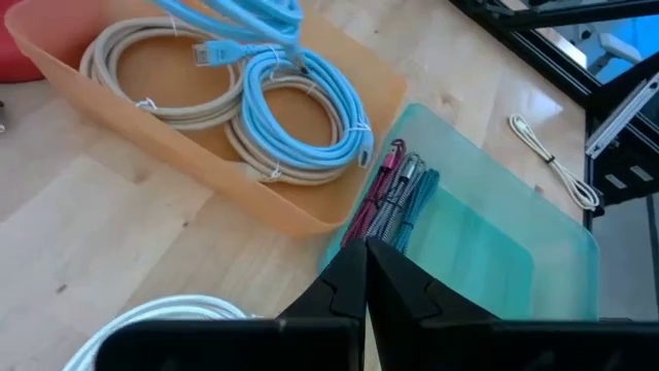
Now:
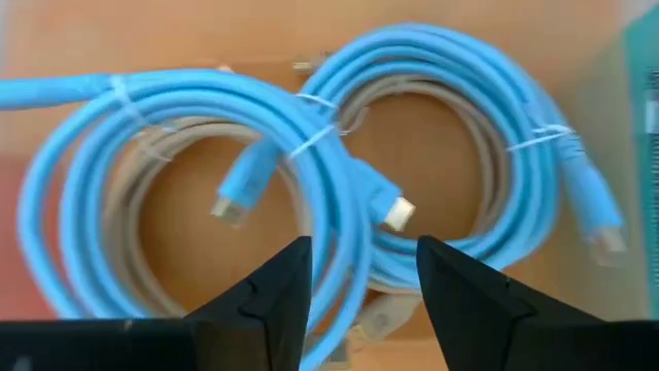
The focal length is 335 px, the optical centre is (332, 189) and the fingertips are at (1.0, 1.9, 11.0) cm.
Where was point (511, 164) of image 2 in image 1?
[343, 135]
